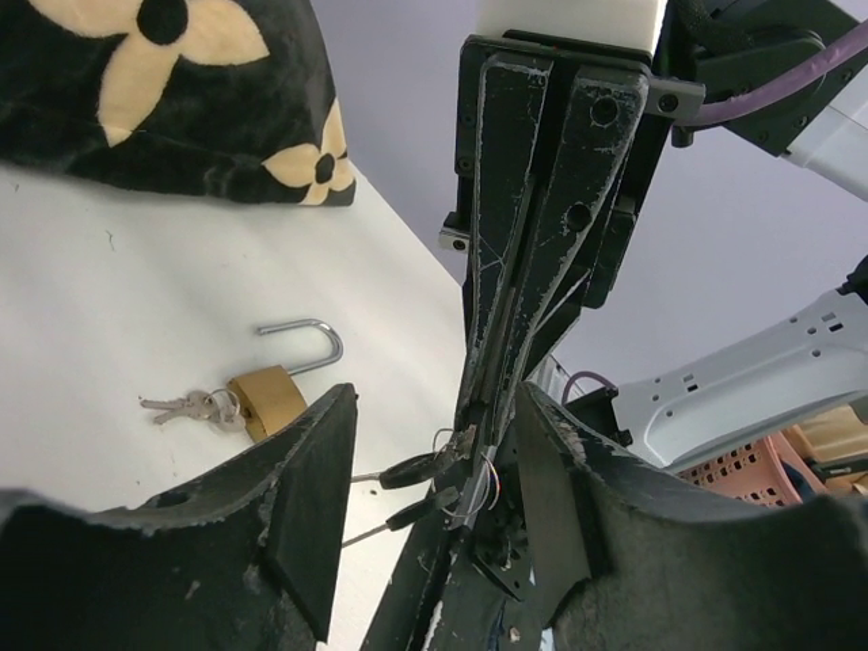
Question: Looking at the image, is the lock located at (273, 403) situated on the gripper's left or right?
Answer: left

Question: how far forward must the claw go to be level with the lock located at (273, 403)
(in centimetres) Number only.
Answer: 11.2

